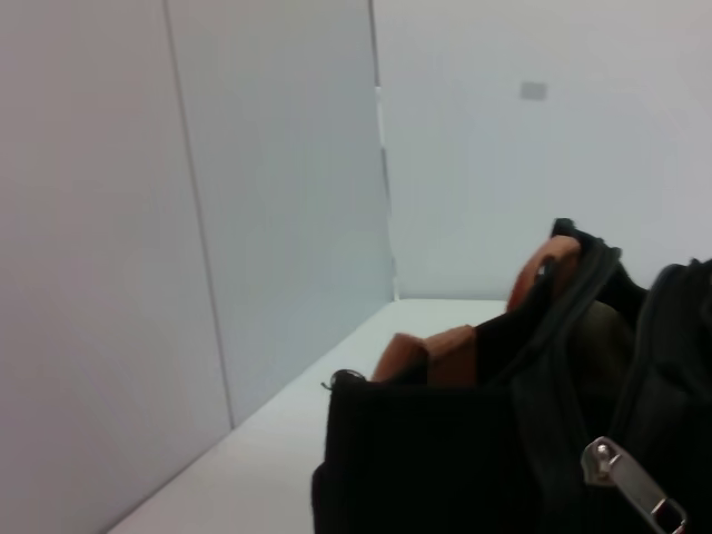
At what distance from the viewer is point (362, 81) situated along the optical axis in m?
0.85

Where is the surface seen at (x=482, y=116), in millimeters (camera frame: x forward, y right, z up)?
(851, 167, 193)

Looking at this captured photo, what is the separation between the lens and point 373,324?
0.87m

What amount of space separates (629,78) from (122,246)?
59.0 cm

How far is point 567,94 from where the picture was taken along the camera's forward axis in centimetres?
80.5

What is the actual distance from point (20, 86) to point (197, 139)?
0.551 feet

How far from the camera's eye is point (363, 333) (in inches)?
33.16

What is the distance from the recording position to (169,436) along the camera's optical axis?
0.56m

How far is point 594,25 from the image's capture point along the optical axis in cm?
77.4

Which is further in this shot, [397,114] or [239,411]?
[397,114]

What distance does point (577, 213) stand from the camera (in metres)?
0.84

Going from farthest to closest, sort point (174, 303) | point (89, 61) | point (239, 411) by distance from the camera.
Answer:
point (239, 411) > point (174, 303) > point (89, 61)

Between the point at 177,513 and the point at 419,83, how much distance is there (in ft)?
1.95

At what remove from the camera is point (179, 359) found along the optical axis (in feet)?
1.85

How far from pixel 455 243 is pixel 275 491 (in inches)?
18.73

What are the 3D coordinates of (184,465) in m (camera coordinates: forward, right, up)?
(0.574, -0.138, -0.165)

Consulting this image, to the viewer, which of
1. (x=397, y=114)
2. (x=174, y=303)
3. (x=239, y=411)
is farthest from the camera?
(x=397, y=114)

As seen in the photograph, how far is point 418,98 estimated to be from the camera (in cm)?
87.5

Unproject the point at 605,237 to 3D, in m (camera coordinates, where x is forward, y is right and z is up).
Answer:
(0.833, 0.314, 0.040)

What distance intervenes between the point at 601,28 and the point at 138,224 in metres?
0.56

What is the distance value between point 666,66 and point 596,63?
74mm

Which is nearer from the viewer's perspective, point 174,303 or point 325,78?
point 174,303
